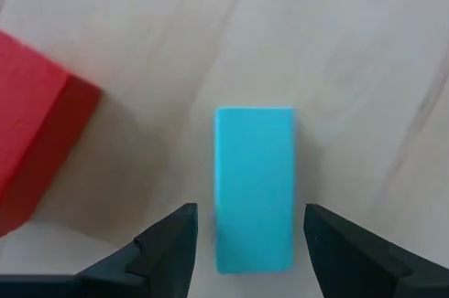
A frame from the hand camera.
- What's the teal block seen at [255, 131]'s width? Report lengths in centimeters. Number only.
= 2.8
- What's the overall length of the teal block seen at [255, 131]? Report lengths in centimeters. Number only.
= 5.7
- Give the depth of the teal block seen at [255, 131] relative to the camera. Report lengths in centimeters. Number only.
= 10.3
- dist the red block seen at [14, 105] to the teal block seen at [255, 131]? Report lengths in centimeters. Number only.
= 7.3
